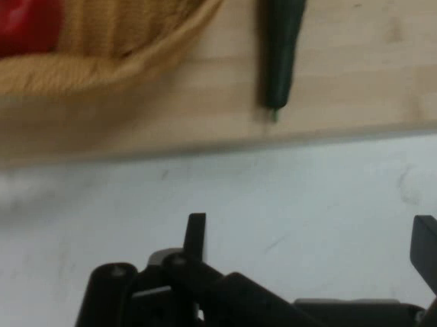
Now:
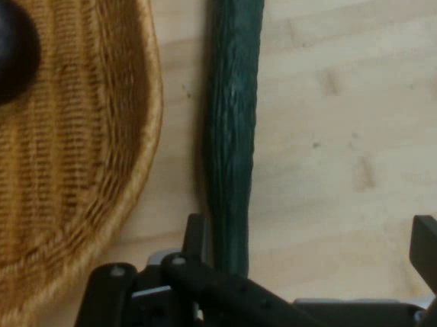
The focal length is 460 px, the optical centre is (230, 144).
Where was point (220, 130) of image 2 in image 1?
out of view
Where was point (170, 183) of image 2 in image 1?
[236, 20]
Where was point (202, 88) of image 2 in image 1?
out of view
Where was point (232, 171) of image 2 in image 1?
[290, 6]
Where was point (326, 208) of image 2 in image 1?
[359, 52]
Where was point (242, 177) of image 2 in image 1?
[296, 12]
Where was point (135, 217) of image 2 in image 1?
[206, 42]
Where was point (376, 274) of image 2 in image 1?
[392, 101]
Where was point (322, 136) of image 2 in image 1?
out of view
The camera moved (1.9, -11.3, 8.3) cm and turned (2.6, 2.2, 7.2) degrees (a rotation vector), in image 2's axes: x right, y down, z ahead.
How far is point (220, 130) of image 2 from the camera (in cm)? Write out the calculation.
Match in image 1: out of view, so can't triangulate
Estimated depth ≈ 29.4 cm
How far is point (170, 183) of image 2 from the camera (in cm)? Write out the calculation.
Match in image 1: (236, 20)
Lens distortion: small
Without the rotation = (236, 20) rotated by (-2.6, -2.2, -7.2) degrees = (204, 43)
Shift in y = 43 - 183 = -140 px
Pixels from centre = 43 - 144 = -101 px
Depth = (focal length · move down - pixels from centre · move ahead) / shift = (460 · (-11.3) - (-101) · 8.3) / (-140) = (-5198 - (-838.3)) / (-140) = -4359.7 / (-140) = 31.1 cm
